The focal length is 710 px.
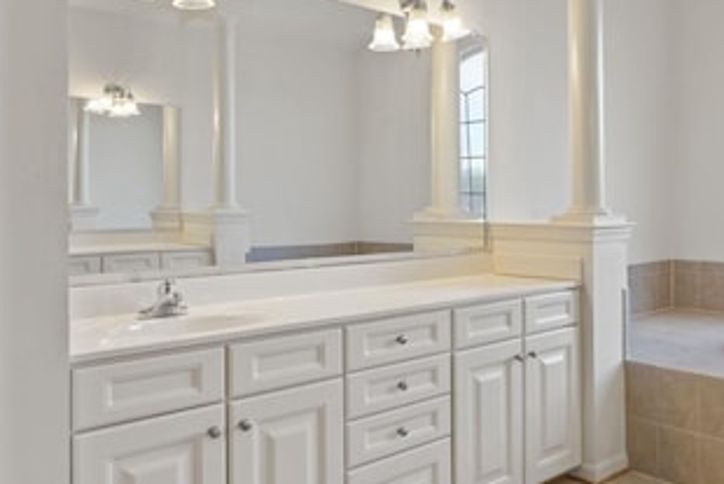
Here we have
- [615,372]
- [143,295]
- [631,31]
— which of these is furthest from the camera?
[631,31]

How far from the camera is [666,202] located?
4.08 meters

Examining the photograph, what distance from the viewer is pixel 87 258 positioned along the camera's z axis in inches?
95.2

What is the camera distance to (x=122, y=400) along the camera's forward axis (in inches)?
72.6

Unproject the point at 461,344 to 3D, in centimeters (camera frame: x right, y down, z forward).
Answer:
(35, 35, 246)

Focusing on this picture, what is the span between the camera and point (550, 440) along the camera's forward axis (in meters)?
2.75

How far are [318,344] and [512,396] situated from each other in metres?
0.88

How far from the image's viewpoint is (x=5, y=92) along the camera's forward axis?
1647 mm

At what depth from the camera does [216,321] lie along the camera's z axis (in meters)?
2.18

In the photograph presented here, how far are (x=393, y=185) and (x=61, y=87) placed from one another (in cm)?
153

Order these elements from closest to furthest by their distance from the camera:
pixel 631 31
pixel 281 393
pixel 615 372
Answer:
1. pixel 281 393
2. pixel 615 372
3. pixel 631 31

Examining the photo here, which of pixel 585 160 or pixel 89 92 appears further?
pixel 585 160

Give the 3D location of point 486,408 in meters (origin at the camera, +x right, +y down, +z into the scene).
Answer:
(0.45, 0.59, 2.54)

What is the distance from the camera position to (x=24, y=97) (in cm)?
167

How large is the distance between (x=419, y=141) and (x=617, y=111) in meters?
1.42

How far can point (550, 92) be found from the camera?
3.57 metres

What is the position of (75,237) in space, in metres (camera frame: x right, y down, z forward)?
(-0.84, -0.02, 2.40)

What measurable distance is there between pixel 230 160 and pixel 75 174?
19.2 inches

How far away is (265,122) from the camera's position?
2705mm

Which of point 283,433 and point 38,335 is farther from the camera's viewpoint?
point 283,433

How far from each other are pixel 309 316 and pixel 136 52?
41.7 inches

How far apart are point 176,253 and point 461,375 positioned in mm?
1041

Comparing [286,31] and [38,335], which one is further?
[286,31]
